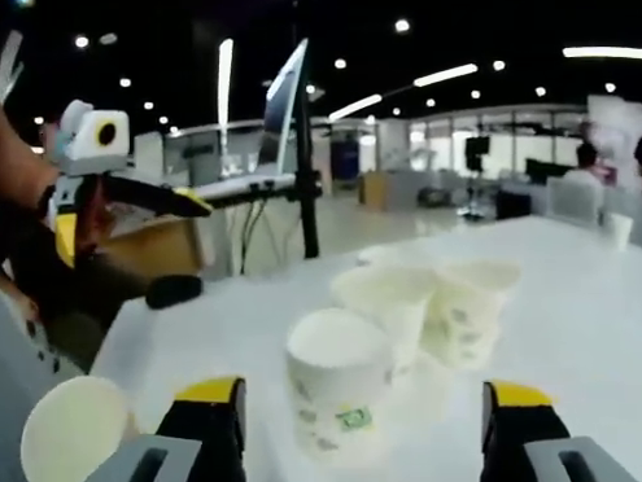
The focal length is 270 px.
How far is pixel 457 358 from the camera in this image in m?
0.193

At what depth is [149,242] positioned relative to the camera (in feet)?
4.966

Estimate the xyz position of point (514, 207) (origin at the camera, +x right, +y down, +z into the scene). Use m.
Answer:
(2.871, -0.561, 3.381)

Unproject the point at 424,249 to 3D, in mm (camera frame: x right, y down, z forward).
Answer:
(200, 15, 506)

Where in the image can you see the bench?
(633, 334)

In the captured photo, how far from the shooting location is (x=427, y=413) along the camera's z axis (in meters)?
0.153

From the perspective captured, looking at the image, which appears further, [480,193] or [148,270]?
[480,193]

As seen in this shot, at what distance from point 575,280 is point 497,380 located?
300 mm

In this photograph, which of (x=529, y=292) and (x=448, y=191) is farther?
(x=448, y=191)

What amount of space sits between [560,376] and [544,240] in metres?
0.514

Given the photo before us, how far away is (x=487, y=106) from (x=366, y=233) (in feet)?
13.191

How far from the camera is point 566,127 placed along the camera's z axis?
3301 millimetres

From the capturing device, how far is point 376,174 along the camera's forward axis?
5144 millimetres

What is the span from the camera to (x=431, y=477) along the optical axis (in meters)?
0.103

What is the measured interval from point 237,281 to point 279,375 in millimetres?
240

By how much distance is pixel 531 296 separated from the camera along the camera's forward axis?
11.05 inches

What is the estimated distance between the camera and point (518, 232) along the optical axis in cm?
59.1

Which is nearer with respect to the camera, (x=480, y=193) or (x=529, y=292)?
(x=529, y=292)
